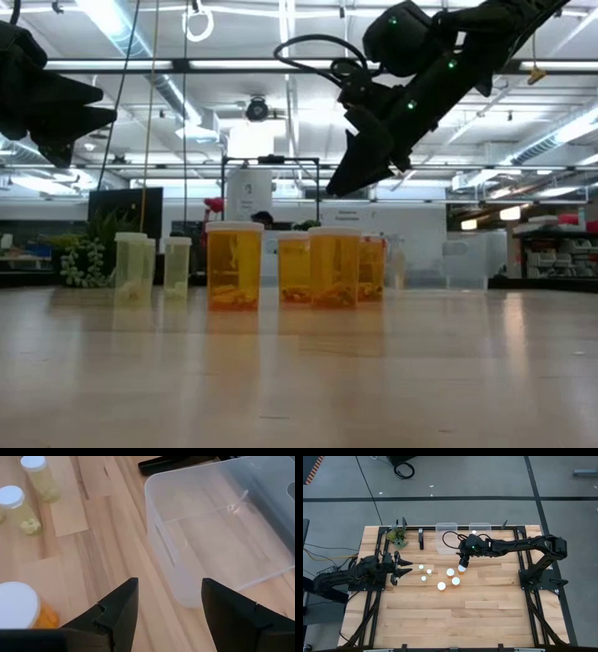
1. displacement to the orange bottle near (8, 607), fingertip origin, gripper axes
Measure in centimeters.
Roughly 12.1 centimeters to the left, 3.9 centimeters down and 3.3 centimeters forward.
